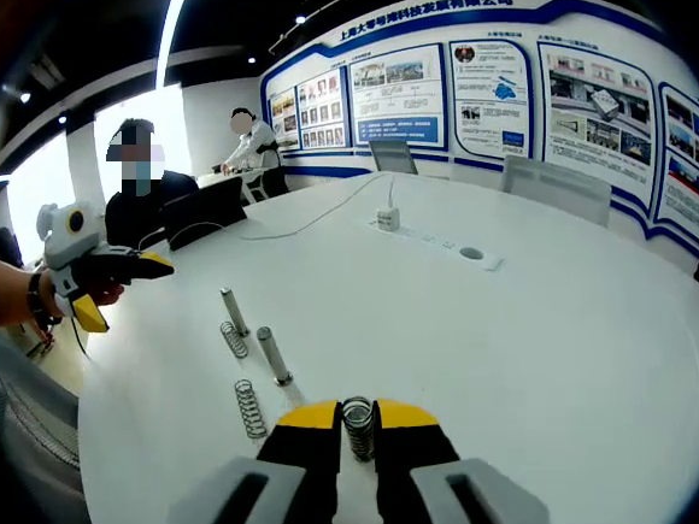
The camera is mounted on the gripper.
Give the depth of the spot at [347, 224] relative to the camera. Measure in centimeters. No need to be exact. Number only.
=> 52
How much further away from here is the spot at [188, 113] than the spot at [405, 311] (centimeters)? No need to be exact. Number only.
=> 290
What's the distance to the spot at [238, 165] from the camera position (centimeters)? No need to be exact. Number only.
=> 222
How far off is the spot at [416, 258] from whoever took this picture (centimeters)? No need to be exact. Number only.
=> 37
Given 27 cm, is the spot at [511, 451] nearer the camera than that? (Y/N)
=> Y.
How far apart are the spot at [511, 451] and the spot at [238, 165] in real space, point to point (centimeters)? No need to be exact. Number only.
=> 267
